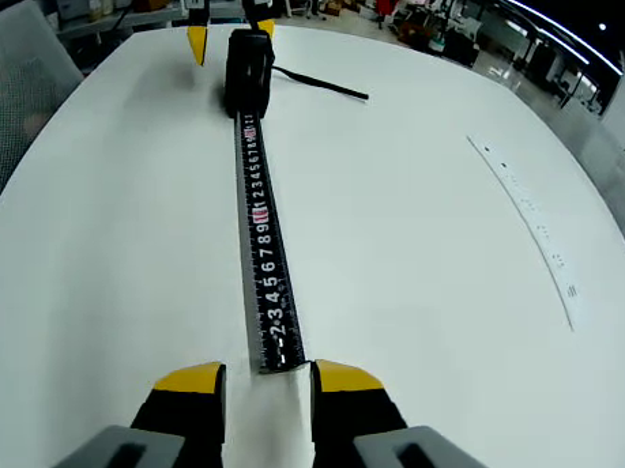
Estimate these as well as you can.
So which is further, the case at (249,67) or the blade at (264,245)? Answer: The case.
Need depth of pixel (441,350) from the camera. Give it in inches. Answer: 6.8 inches.
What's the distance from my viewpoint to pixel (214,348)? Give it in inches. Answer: 5.7 inches.
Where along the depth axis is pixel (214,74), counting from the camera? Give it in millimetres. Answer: 332 millimetres.
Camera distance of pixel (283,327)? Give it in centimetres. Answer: 14.8 centimetres.
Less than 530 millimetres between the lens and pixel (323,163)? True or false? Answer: True.
